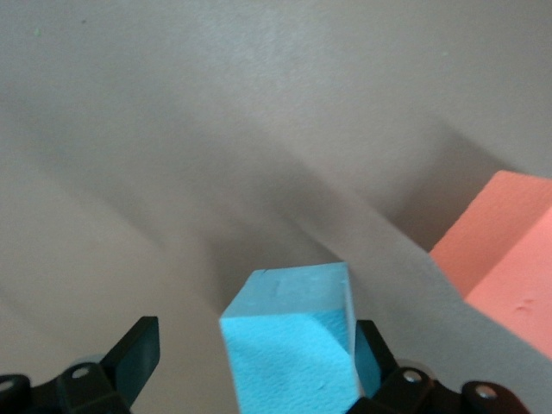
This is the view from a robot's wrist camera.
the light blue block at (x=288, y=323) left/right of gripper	right
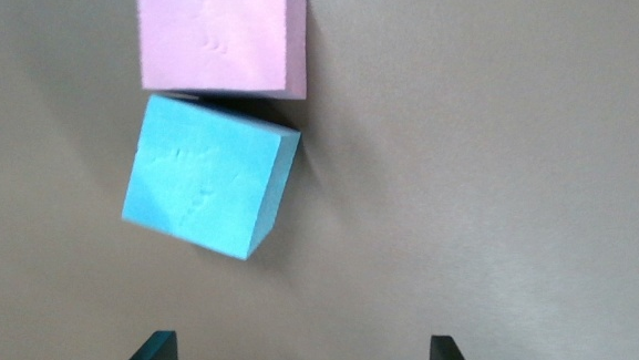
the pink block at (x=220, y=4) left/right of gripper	left
